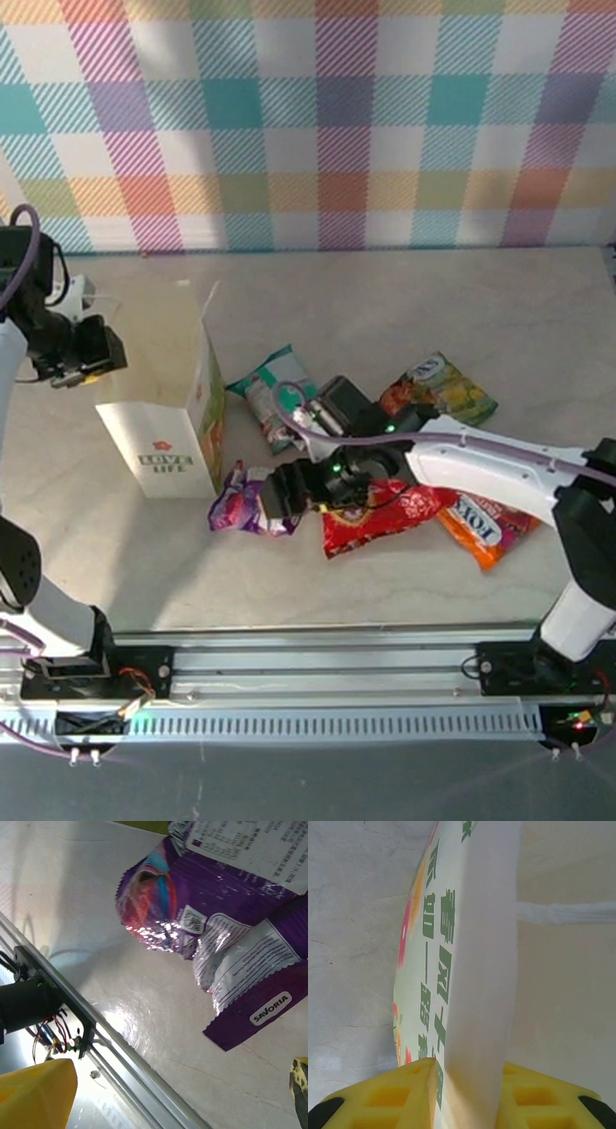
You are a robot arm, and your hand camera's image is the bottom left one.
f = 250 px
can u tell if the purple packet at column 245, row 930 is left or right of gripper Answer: Right
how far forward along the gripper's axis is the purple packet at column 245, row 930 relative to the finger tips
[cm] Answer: 4.0 centimetres
